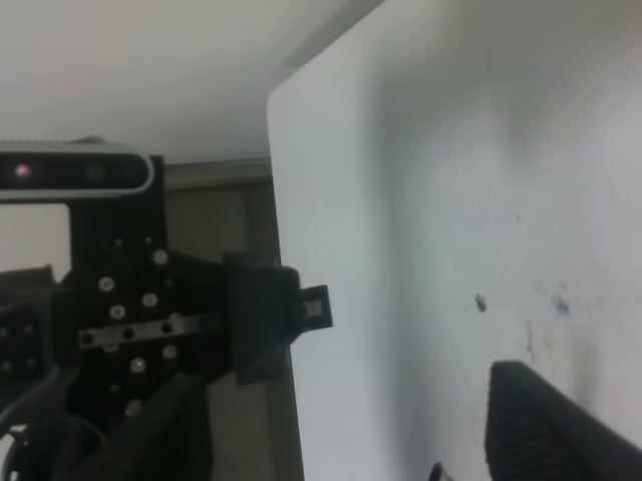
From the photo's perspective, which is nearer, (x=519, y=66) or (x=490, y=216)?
(x=519, y=66)

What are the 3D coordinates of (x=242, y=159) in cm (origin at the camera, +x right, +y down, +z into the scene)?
(-12.9, -14.3, 101.7)

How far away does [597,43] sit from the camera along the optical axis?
274 mm

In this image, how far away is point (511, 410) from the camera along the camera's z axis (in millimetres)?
105

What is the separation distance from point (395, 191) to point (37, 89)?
1.333ft

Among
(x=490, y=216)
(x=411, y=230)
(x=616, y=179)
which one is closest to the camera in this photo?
(x=616, y=179)

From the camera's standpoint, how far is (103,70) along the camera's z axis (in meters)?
0.59

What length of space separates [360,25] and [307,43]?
100 mm

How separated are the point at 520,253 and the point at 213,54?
1.212 feet

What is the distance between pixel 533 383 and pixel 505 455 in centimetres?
1.5

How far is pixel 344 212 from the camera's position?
0.53 meters

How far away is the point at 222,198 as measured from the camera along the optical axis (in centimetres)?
102.1

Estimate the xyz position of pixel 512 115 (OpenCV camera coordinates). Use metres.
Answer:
(0.103, -0.069, 0.323)

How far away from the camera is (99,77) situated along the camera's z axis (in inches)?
23.73

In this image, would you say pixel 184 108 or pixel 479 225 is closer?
pixel 479 225

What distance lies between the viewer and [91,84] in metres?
0.62

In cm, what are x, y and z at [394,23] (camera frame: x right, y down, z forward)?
(5.3, -15.5, 42.6)

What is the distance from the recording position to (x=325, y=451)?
2.030 ft

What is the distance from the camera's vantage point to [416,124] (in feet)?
1.34

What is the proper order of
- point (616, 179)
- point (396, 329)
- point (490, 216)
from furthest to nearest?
point (396, 329)
point (490, 216)
point (616, 179)

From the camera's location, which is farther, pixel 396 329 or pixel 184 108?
pixel 184 108

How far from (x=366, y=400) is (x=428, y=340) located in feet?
0.42

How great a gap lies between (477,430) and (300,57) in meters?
0.39
